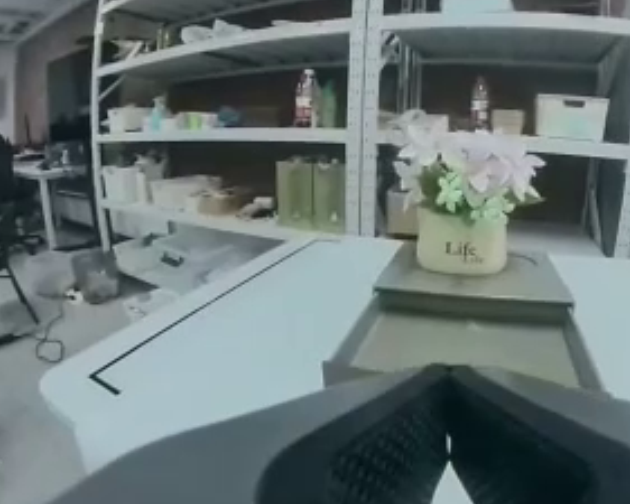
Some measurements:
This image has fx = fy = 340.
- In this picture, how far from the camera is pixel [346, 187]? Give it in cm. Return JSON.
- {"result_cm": 130.0}
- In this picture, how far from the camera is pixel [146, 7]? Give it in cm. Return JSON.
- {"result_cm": 192.1}
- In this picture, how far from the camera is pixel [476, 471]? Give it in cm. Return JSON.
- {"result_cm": 9.1}
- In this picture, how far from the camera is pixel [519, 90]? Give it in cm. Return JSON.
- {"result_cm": 133.3}
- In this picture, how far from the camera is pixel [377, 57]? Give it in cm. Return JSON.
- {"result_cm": 109.9}
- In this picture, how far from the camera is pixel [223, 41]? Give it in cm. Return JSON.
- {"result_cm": 141.9}
